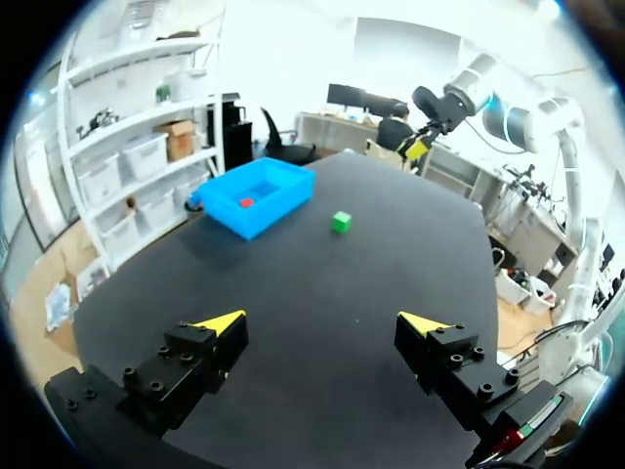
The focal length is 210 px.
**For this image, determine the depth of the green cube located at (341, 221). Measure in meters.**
0.418

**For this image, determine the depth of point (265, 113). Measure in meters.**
1.384

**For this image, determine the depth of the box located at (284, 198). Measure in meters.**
0.425

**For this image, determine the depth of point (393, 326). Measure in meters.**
0.274

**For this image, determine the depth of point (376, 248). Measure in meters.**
0.409

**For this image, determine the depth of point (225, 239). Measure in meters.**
0.370

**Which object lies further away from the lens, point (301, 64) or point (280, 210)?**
point (301, 64)

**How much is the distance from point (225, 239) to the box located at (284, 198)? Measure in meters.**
0.150

